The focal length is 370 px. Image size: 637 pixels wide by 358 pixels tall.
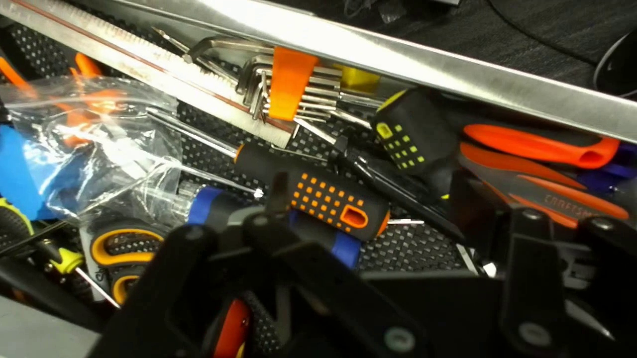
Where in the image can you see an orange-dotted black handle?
(323, 194)

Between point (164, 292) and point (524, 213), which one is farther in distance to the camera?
point (524, 213)

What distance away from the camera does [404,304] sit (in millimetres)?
83

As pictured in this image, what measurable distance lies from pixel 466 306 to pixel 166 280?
0.233 feet

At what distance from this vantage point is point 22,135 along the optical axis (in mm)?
272

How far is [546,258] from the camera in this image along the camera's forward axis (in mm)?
90

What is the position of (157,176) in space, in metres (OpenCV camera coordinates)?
(-0.122, -0.003, 0.274)

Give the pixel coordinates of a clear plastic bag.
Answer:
(109, 154)

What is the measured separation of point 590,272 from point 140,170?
0.895 feet

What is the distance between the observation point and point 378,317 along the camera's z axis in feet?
0.234

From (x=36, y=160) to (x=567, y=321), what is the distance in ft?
1.082

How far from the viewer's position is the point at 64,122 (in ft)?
0.877

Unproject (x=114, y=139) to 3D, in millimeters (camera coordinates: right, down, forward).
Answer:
(-153, -30, 271)

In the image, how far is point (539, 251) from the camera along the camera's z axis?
93 millimetres

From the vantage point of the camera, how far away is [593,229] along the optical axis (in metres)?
0.110

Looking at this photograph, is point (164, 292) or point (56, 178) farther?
point (56, 178)

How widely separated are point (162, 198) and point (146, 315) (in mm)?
212

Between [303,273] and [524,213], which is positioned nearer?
[303,273]

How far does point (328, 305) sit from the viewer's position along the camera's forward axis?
0.246 ft
